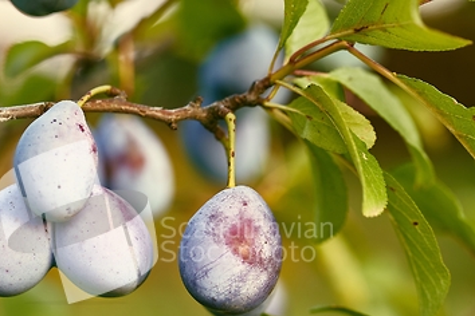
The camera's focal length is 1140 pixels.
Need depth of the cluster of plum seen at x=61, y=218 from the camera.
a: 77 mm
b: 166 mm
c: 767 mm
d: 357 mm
d: 357 mm
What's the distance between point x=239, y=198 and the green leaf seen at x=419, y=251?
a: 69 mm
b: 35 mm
a: 69 mm
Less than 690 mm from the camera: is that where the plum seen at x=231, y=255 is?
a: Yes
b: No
a: Yes
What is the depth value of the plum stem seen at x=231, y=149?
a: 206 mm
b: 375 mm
b: 375 mm
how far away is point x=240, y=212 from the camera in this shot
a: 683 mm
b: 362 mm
b: 362 mm
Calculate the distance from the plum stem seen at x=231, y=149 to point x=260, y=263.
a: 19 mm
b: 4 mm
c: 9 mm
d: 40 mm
d: 40 mm
